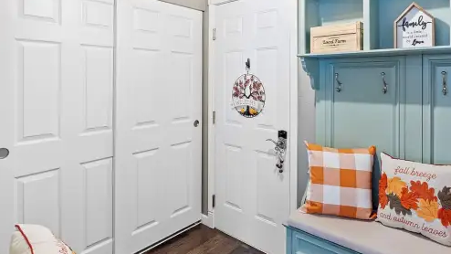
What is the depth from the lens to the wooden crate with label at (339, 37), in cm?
176.1
